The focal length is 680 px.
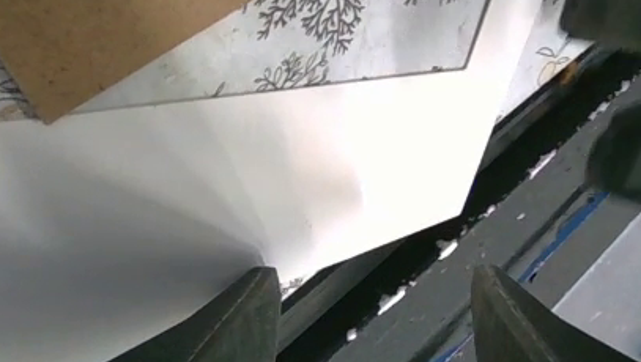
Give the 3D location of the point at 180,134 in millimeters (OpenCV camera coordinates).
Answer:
(-23, -8, 117)

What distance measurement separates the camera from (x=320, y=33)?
127 millimetres

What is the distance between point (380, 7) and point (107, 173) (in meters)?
0.061

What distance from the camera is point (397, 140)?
163 mm

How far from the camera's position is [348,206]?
16.3 cm

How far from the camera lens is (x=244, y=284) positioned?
0.124 m

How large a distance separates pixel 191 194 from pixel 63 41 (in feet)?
0.130

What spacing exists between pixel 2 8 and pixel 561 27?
0.474 feet

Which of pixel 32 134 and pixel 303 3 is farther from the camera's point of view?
pixel 303 3

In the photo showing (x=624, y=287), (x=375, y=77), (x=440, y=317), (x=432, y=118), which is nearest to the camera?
(x=375, y=77)

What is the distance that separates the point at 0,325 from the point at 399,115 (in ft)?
0.299

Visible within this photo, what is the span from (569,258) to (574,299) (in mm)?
57

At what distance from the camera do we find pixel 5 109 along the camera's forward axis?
94 millimetres

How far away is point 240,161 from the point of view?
5.11 inches

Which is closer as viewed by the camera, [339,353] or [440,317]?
[339,353]

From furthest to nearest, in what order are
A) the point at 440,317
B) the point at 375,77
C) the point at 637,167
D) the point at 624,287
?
the point at 624,287 → the point at 440,317 → the point at 375,77 → the point at 637,167

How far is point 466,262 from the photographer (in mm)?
228

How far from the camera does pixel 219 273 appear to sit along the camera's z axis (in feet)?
0.469

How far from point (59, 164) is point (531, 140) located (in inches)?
6.36

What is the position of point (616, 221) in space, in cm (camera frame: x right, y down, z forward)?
(14.8, 2.0, 32.5)

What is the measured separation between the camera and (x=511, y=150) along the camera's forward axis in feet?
0.709

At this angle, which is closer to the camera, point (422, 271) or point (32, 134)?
point (32, 134)

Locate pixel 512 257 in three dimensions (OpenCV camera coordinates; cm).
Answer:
(7.5, 3.0, 25.7)
